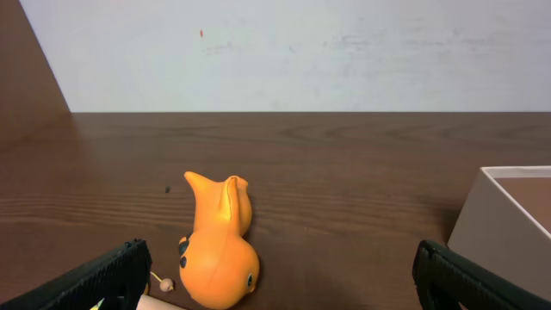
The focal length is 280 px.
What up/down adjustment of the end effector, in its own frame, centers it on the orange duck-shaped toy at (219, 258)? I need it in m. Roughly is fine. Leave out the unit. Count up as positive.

-0.10

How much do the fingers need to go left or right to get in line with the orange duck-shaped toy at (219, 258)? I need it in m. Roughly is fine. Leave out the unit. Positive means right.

-0.05

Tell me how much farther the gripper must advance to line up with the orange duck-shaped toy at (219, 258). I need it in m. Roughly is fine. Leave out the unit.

0.09

